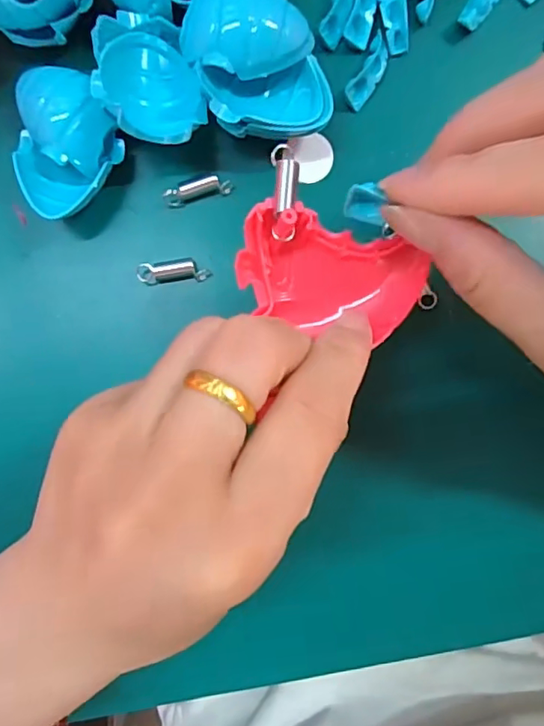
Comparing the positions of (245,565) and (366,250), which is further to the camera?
(366,250)

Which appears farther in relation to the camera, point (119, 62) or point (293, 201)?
point (119, 62)

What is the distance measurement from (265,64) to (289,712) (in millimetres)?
312

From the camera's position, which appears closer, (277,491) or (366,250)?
(277,491)

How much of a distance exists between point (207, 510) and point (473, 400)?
127mm

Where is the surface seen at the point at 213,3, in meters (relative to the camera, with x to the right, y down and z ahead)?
(-0.020, -0.122, 0.185)

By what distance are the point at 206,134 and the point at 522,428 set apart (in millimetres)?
170

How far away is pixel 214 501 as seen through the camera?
111mm

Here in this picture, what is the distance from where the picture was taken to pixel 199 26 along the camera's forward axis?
186 mm

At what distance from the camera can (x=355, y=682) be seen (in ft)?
0.98

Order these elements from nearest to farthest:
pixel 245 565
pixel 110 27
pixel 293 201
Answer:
pixel 245 565 < pixel 293 201 < pixel 110 27

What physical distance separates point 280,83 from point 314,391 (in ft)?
0.44

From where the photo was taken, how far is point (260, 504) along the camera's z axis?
0.376 feet

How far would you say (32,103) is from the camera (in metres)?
0.20

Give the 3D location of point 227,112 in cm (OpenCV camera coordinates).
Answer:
(-1.6, -8.8, 18.9)

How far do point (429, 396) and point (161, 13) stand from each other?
0.17 meters

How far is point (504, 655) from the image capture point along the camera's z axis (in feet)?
1.00

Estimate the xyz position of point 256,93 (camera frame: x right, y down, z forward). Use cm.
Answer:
(-0.6, -10.0, 20.1)

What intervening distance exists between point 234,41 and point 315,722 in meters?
0.32

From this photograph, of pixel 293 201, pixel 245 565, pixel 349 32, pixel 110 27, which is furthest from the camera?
pixel 349 32

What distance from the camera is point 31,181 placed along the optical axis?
7.84 inches

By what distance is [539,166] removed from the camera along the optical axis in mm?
114

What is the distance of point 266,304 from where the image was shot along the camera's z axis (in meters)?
0.17
